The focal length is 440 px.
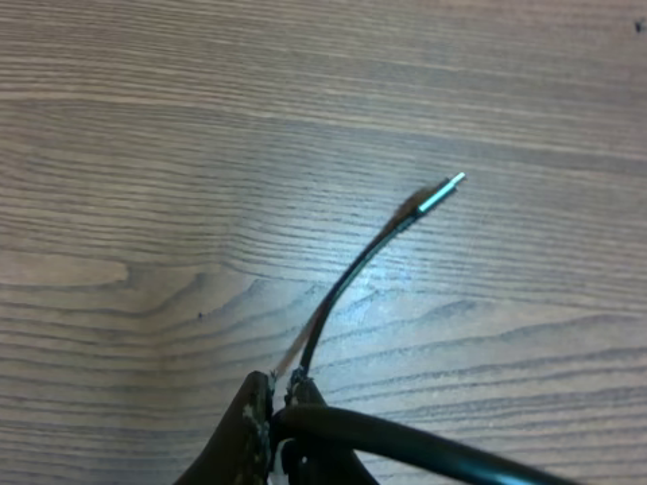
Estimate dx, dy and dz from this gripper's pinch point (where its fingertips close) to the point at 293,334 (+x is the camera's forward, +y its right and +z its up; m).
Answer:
(0.134, -0.007, -0.014)

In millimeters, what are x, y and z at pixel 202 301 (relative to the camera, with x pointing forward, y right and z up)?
(224, -63, -31)

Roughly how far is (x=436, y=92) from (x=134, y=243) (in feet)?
0.62

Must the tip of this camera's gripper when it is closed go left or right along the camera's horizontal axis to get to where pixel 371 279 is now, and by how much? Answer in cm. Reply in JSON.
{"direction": "right", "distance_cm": 3.4}

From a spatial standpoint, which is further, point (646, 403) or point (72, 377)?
point (646, 403)

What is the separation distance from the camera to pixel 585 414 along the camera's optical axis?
0.812ft

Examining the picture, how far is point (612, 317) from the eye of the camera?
25.8 cm

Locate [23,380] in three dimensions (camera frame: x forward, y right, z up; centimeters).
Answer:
(20.5, -15.0, -6.9)

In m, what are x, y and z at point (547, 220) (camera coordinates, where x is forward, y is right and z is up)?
(0.260, 0.127, 0.013)

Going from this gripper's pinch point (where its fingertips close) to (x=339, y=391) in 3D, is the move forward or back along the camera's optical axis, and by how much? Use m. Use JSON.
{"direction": "forward", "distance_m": 0.134}

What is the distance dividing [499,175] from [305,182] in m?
0.11

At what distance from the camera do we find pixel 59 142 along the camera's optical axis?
22.4 cm

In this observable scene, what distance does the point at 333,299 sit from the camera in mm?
235

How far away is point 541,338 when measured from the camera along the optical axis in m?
0.25

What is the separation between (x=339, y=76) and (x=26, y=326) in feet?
0.71

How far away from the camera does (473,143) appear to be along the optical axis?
0.852ft

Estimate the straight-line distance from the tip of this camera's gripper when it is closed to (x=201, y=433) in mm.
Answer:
145

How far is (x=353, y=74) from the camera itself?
0.835 feet

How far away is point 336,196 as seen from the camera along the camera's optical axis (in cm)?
24.3

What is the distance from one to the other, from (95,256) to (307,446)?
0.19 m

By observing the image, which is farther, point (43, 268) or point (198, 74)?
point (198, 74)

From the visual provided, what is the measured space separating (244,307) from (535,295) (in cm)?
16.1

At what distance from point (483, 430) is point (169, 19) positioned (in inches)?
11.22

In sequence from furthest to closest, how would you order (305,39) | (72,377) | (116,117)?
(305,39) → (116,117) → (72,377)

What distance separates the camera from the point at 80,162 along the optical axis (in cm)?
22.4

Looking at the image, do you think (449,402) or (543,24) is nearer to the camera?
(449,402)

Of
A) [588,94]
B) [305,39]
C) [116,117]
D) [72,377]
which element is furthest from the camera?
[588,94]
